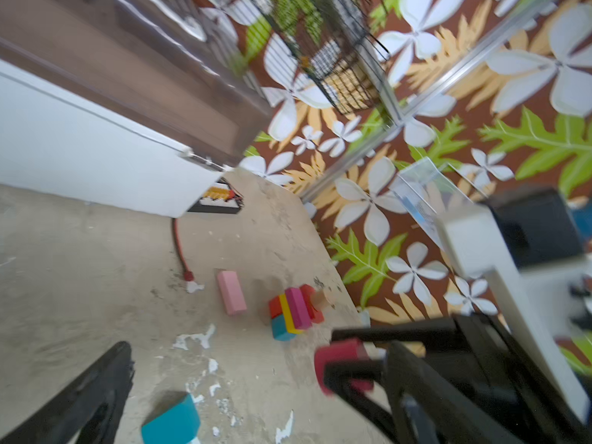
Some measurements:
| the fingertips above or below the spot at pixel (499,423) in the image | Above. |
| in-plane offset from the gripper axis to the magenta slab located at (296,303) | Right: 7 cm / down: 22 cm. |
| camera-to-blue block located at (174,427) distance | 23 cm. |
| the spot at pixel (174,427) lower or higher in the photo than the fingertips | Lower. |
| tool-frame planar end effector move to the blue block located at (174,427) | Left: 7 cm / down: 18 cm. |
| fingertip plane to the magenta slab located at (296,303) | 25 cm. |
